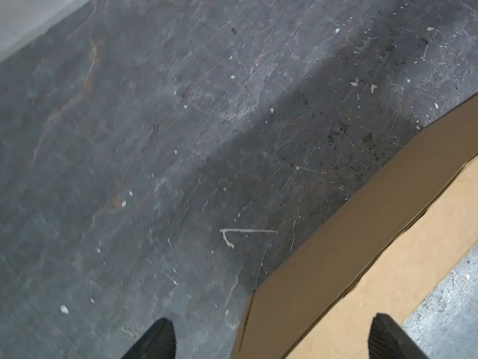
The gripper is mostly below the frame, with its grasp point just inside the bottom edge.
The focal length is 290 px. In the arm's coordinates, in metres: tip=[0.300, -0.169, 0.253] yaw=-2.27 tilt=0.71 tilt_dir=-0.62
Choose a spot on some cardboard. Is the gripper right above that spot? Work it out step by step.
Cardboard: at (394, 240)
Spot straight below the gripper: (284, 273)
Gap right in the picture ≈ 0.064 m
Gap up in the picture ≈ 0.030 m
Picture right, in the arm's axes = (cos(yaw), sin(yaw)) = (cos(-2.27), sin(-2.27)) = (-0.644, -0.765)
Picture up, in the arm's axes = (-sin(yaw), cos(yaw)) = (0.765, -0.644)
Move = gap right × picture right + gap up × picture up = 0.064 × (-0.644, -0.765) + 0.030 × (0.765, -0.644) = (-0.018, -0.068) m
New position = tip + move = (0.300, -0.169) + (-0.018, -0.068) = (0.282, -0.237) m
Length of the move = √((-0.018)² + (-0.068)²) = 0.070 m
Lined up (within 0.02 m)? 0.070 ≥ 0.02, so no
